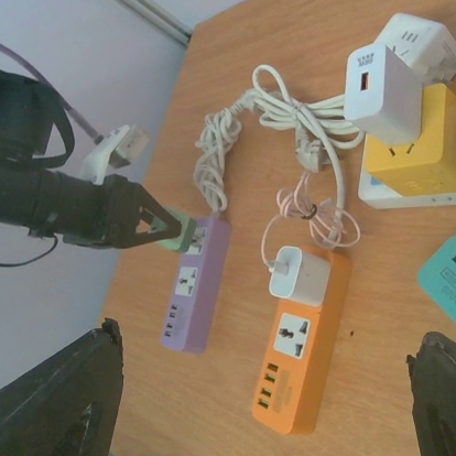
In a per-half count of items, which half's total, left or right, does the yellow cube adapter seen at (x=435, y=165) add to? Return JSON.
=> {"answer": "right"}
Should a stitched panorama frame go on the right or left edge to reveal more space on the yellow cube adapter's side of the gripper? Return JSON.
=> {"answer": "right"}
